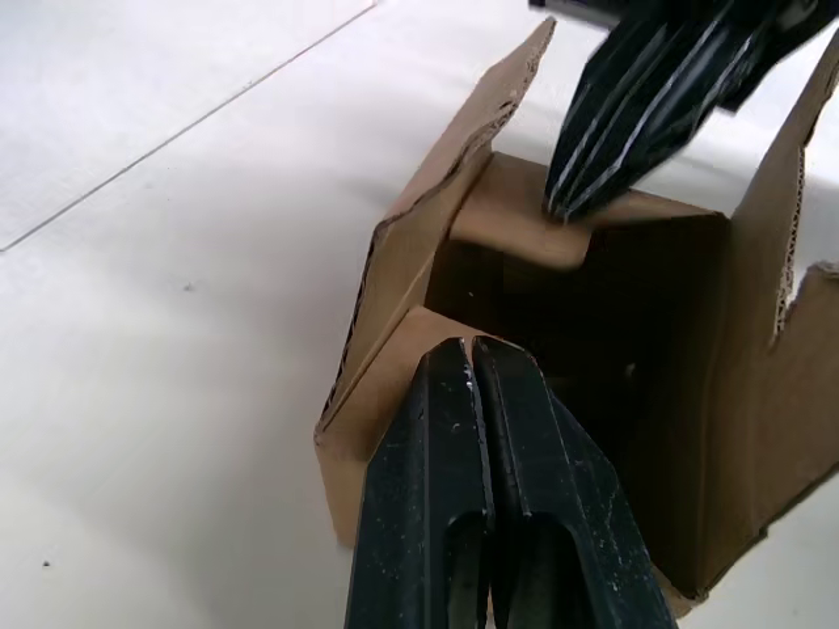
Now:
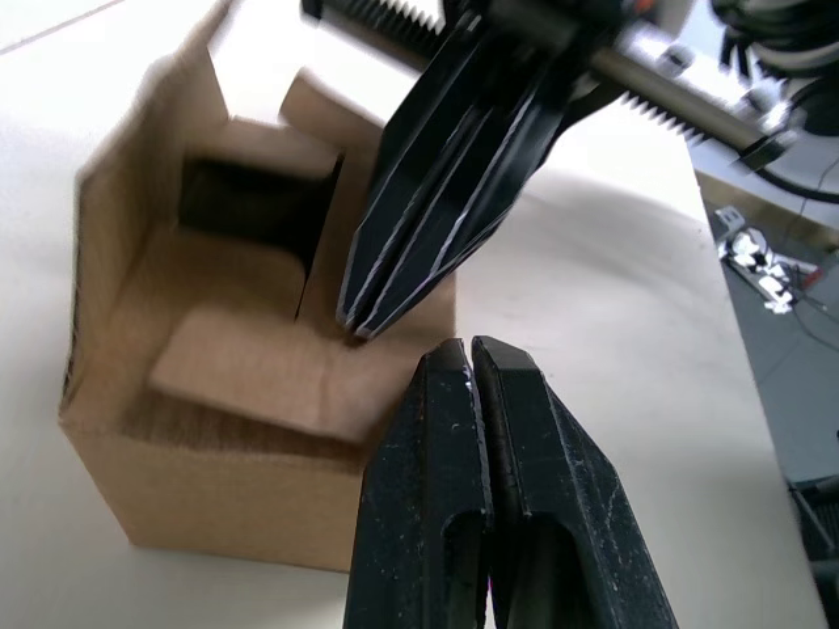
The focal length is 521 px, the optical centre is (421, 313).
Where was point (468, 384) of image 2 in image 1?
on the gripper
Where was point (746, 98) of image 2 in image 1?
out of view
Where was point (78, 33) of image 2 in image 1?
[308, 55]
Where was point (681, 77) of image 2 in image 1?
out of view
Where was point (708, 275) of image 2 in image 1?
out of view
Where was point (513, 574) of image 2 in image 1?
on the gripper
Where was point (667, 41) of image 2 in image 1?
out of view
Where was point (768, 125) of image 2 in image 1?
out of view
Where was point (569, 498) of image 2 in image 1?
on the gripper
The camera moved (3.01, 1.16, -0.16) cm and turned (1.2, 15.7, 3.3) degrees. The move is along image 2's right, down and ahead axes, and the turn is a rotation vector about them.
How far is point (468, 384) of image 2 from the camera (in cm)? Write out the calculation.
Match in image 1: it moves with the camera, so can't triangulate
Depth by eye: about 7.3 cm
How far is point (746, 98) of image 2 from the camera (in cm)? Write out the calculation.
Match in image 1: out of view, so can't triangulate
Depth by eye: about 10.9 cm
